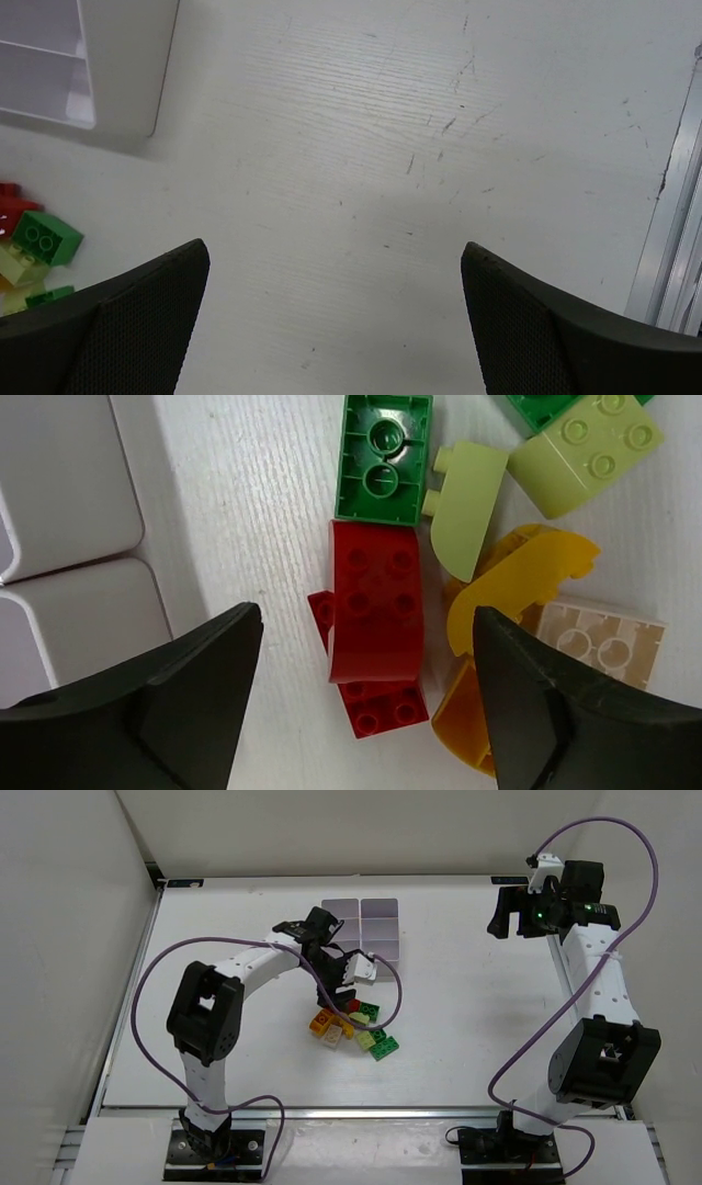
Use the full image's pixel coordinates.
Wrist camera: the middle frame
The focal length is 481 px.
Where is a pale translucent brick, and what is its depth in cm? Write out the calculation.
Location: (604, 646)
Edges: (538, 617), (654, 658)
Size in pixels = sqrt((654 - 538)**2 + (658 - 617)**2) = 123 px
Real size ~ 4.8 cm
Depth = focal length * real size / size in pixels = 481 * 4.8 / 123 = 18.8 cm
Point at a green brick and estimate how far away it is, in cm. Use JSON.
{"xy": [384, 453], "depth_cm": 17.5}
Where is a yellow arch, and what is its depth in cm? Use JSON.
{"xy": [525, 577], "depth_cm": 17.0}
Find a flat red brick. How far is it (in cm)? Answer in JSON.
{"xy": [388, 707], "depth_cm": 19.4}
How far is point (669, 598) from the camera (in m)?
0.199
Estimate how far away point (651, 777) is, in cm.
5.2
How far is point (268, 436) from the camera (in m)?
0.198
